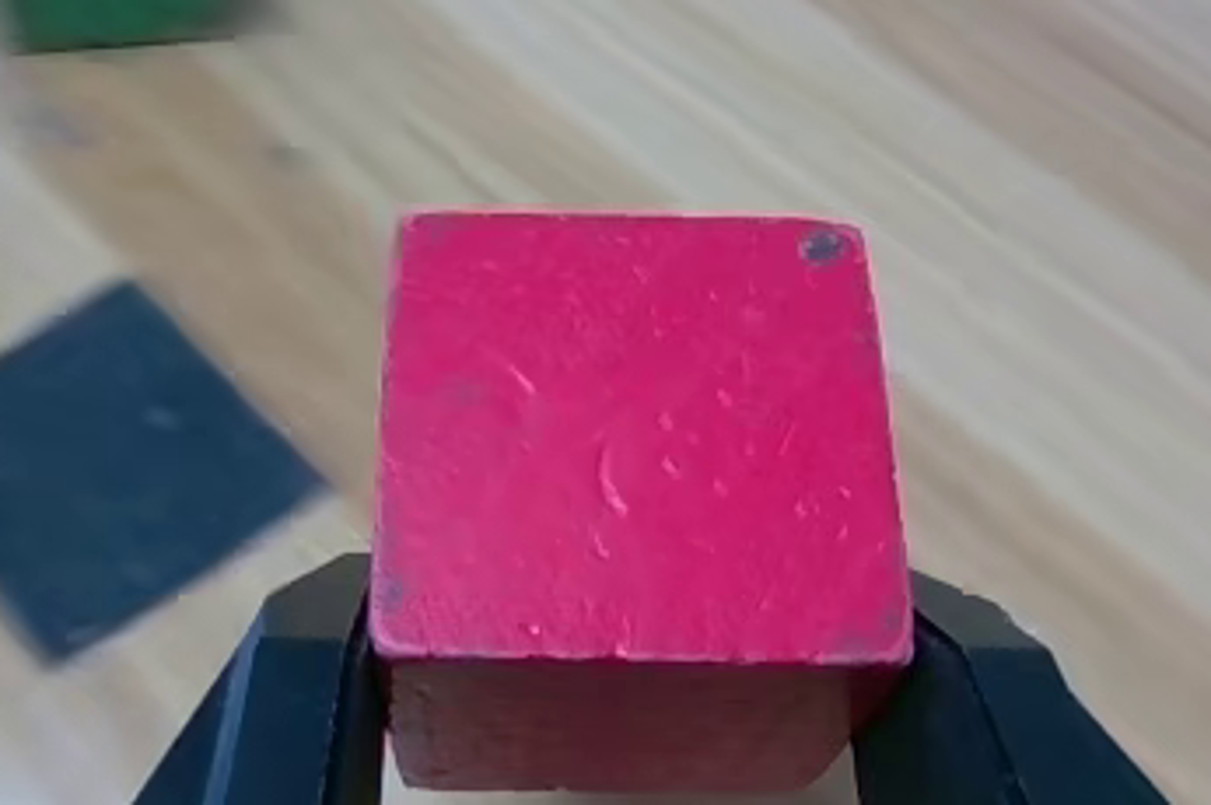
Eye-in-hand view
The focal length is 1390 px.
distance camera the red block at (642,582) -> 103 millimeters
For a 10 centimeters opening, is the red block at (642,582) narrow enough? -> Yes
